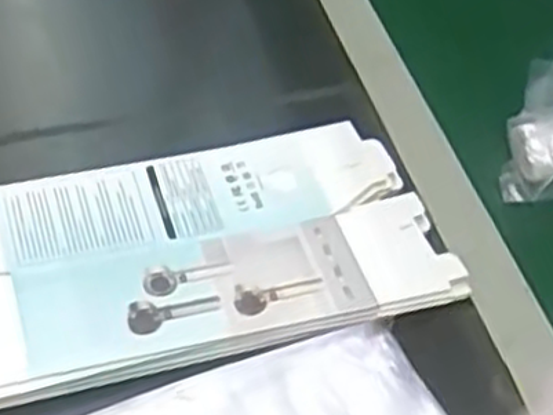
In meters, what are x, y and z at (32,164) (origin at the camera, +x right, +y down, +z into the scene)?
(-0.134, -0.024, 0.483)

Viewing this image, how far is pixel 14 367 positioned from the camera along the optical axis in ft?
1.248

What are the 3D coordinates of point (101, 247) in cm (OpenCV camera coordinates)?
(-8.6, 1.9, 43.3)

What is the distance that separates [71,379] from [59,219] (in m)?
0.093

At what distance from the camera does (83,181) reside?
45.8 centimetres

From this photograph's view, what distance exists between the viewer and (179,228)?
0.445 m

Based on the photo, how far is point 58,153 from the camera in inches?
19.33

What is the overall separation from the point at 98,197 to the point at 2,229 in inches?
2.09

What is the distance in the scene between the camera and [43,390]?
1.241 feet

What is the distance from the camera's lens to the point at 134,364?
391 mm

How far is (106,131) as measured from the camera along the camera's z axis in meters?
0.513

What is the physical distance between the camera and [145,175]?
18.33 inches

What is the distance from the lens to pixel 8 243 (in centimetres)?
42.5

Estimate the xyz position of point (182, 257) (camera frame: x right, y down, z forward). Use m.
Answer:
(-0.046, 0.024, 0.434)
